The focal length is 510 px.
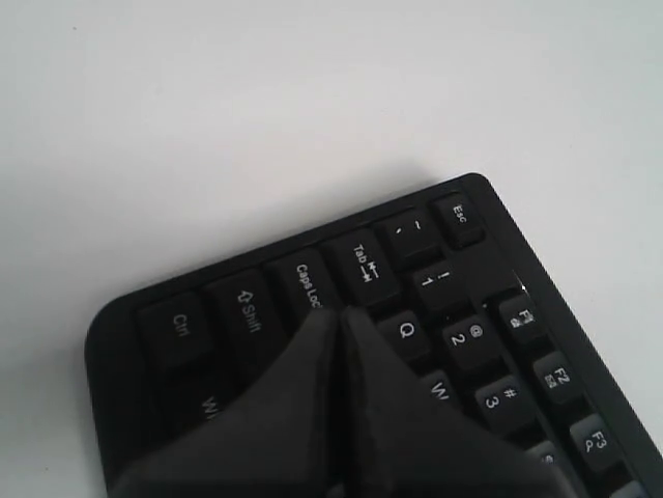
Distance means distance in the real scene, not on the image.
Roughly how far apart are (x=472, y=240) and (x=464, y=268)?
0.42 inches

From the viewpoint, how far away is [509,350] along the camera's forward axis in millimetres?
154

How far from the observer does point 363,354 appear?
3.60 inches

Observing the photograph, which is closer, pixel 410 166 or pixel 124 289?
pixel 124 289

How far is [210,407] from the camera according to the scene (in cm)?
13.5

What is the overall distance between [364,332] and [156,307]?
0.071m

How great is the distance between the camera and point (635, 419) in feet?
0.494

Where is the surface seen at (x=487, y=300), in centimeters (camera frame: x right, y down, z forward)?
(4.9, 2.2, 16.1)

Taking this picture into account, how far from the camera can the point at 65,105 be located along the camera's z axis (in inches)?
7.38

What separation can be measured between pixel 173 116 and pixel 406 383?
0.488ft

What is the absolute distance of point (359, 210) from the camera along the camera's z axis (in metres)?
0.191

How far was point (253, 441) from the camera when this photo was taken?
6.2 centimetres

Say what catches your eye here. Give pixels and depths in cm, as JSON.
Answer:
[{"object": "keyboard", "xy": [457, 342], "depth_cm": 15.1}]

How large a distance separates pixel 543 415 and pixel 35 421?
0.143m

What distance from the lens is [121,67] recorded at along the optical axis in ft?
0.651

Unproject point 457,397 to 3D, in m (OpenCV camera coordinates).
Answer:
(0.036, 0.048, 0.146)

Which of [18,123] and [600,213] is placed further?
[600,213]
